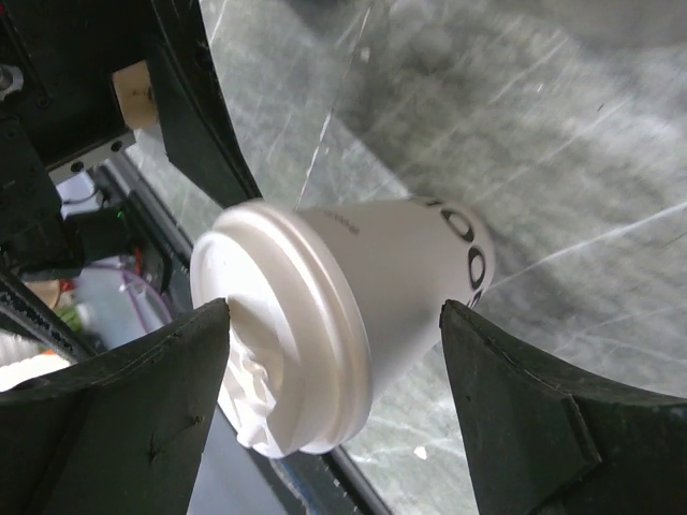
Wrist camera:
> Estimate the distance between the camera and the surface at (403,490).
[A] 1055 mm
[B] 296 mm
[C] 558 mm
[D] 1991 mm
[B] 296 mm
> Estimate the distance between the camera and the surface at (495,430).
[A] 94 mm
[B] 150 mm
[A] 94 mm
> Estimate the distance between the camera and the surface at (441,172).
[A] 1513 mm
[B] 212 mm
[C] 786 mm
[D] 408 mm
[B] 212 mm
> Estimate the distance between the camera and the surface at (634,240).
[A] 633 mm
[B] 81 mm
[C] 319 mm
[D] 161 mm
[D] 161 mm
